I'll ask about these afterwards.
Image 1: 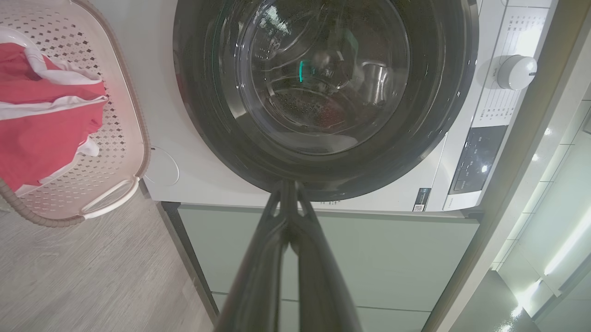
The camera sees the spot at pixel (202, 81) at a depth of 412 mm.
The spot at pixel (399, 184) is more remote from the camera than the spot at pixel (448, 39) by 178 mm.
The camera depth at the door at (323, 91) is 456 mm.
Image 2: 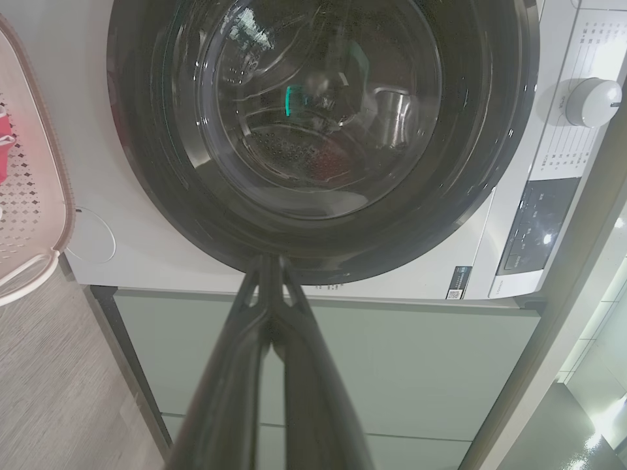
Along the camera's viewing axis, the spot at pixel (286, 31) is 418 mm out.
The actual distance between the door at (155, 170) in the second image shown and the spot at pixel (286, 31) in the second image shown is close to 252 mm.
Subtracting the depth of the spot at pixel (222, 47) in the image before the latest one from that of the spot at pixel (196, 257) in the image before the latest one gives 378 mm.
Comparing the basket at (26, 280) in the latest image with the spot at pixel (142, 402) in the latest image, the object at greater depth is the spot at pixel (142, 402) in the latest image.
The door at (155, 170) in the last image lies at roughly 425 mm from the camera.
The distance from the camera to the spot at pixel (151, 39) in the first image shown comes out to 417 mm.
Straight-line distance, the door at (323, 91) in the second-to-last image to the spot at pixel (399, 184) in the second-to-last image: 266 mm.
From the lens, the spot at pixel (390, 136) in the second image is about 434 mm away.
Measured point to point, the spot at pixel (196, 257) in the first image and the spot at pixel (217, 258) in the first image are 79 mm apart.
